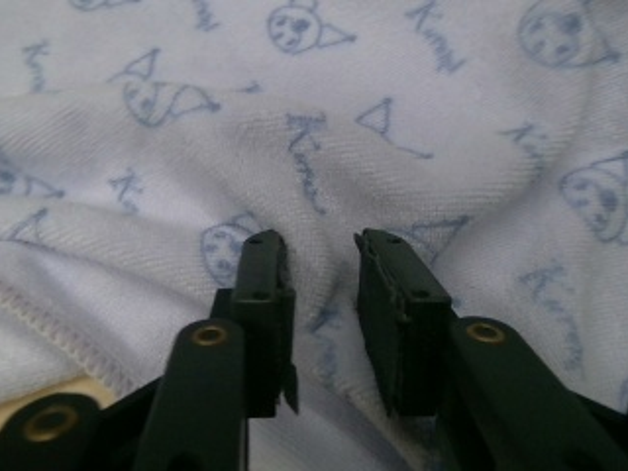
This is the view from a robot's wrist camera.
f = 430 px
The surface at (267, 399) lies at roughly 8.2cm from the camera.
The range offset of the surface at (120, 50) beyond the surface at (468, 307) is 4.5cm.
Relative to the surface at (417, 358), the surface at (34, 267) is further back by 3.6cm.
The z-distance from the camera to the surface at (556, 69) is 13.2cm.
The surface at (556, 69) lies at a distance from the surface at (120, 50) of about 14.8cm.
